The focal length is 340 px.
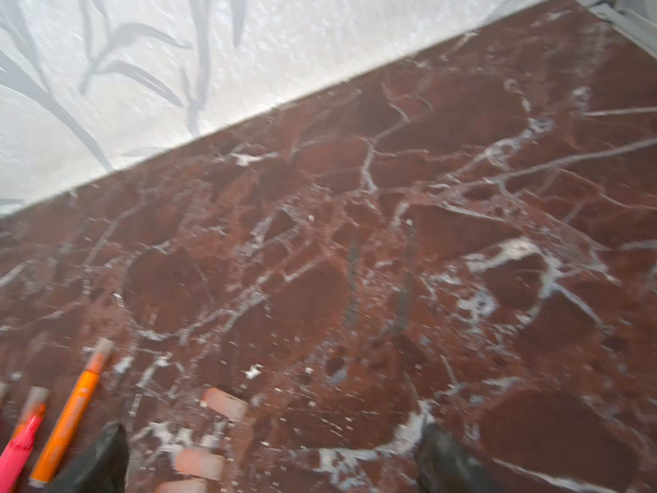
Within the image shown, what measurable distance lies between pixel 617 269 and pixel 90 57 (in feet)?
2.209

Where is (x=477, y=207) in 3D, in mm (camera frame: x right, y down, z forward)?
(128, -33, 336)

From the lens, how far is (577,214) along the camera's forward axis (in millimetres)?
308

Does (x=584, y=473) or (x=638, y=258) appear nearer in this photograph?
(x=584, y=473)

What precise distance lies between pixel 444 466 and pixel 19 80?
0.736 m

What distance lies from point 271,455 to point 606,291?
259mm

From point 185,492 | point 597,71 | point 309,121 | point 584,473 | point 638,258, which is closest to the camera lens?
point 584,473

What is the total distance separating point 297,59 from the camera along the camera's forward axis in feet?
1.742

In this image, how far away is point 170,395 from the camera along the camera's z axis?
30.3 centimetres

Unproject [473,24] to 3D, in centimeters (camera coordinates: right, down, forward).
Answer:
(19.0, -28.3, 50.6)

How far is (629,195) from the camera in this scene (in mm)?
308

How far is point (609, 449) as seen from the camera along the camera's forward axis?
22.3cm

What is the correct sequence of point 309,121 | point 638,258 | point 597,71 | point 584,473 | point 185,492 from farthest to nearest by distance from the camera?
point 309,121, point 597,71, point 638,258, point 185,492, point 584,473

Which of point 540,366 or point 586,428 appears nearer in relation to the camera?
point 586,428

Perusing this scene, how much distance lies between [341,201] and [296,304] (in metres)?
0.123

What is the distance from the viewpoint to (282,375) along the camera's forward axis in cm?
28.9

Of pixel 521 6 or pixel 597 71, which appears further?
pixel 521 6

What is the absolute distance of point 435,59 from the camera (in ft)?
1.592

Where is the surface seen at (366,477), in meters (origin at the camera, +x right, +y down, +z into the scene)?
(0.023, 0.144, 0.237)

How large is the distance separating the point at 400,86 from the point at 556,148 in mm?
201

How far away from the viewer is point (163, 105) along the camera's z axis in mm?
552

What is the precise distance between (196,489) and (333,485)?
0.346 ft

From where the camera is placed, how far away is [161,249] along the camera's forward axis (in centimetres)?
42.3
